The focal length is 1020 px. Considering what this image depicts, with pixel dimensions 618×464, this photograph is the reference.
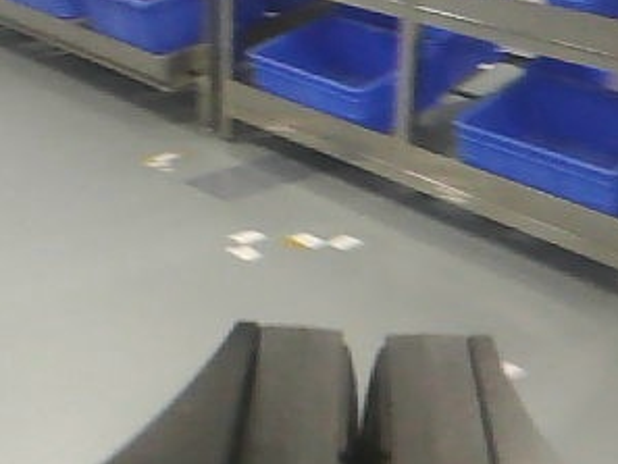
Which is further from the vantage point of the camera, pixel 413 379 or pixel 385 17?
pixel 385 17

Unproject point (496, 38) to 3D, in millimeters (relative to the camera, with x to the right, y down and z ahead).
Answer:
(396, -409, 2148)

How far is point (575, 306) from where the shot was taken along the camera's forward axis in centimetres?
209.3

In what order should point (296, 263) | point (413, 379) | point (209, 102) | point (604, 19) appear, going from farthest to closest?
point (209, 102) > point (296, 263) > point (604, 19) > point (413, 379)

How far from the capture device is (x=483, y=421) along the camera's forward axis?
0.321 feet

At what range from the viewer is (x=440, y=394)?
0.10m

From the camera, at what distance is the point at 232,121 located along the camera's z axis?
2939 millimetres

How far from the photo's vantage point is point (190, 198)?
252.7 centimetres

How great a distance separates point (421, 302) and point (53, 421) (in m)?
0.76

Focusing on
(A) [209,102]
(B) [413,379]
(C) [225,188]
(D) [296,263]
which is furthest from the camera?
(A) [209,102]

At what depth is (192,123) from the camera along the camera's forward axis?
9.838ft

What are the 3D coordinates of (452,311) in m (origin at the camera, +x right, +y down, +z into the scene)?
(0.287, 0.157, 2.067)

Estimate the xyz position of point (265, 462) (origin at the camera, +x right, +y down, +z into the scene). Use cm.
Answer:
(-0.4, 2.0, 9.2)

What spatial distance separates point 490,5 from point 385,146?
0.49 m

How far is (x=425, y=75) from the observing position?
8.155 ft

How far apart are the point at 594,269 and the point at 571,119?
390 mm

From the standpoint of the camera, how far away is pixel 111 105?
3131mm

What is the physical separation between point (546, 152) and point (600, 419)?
0.62m

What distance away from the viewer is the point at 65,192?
2547 millimetres

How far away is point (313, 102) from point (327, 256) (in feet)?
1.83

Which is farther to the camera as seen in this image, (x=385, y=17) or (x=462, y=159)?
(x=385, y=17)

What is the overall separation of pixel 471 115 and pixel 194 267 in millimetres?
703

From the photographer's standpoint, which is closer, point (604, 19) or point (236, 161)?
point (604, 19)
